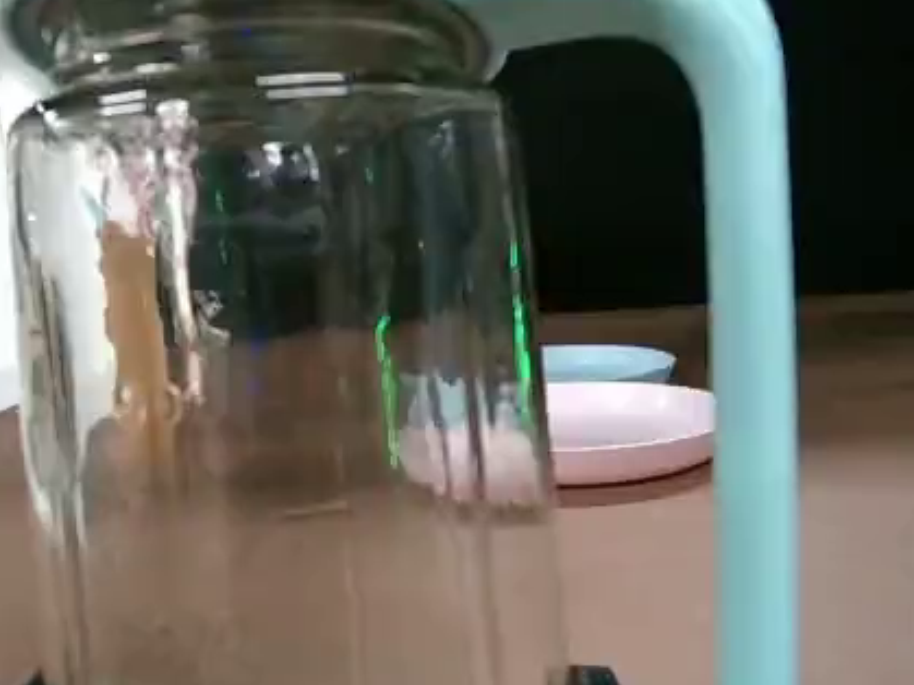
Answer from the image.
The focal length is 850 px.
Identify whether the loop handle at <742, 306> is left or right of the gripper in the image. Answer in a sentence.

With the gripper as reference, the loop handle at <742, 306> sits to the right.

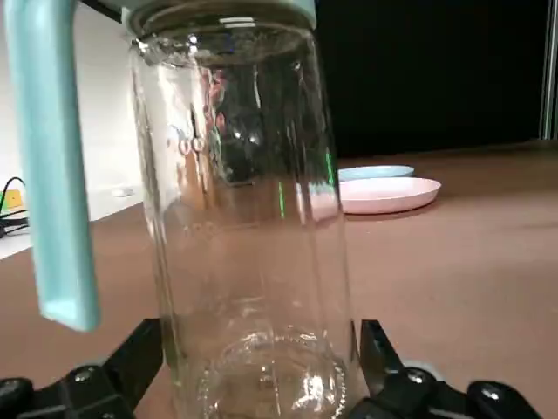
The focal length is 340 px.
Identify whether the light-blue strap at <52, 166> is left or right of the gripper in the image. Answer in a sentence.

With the gripper as reference, the light-blue strap at <52, 166> sits to the left.

